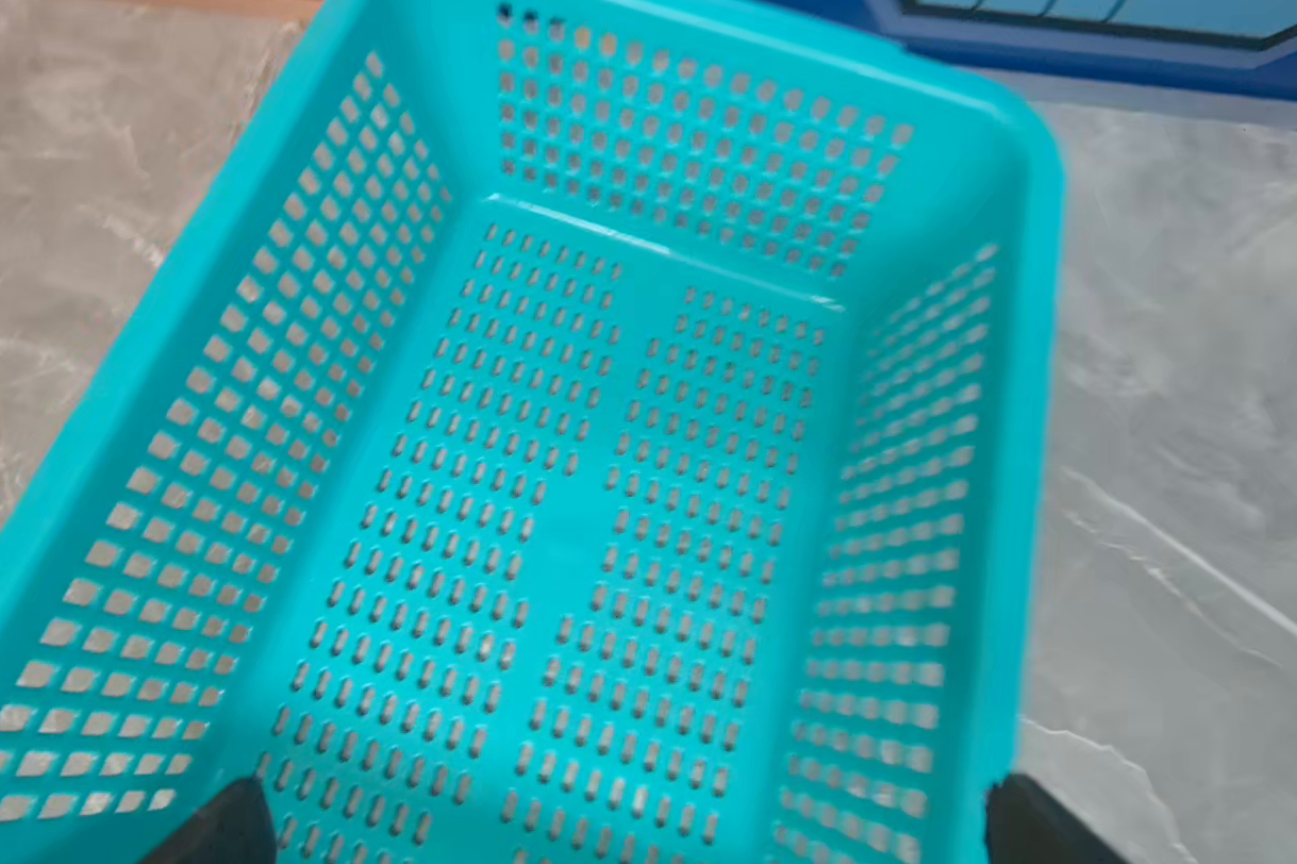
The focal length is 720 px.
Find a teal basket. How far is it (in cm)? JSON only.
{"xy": [520, 522], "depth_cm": 30.3}
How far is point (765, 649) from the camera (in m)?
0.289
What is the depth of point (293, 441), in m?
0.278
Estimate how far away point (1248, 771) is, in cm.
28.1
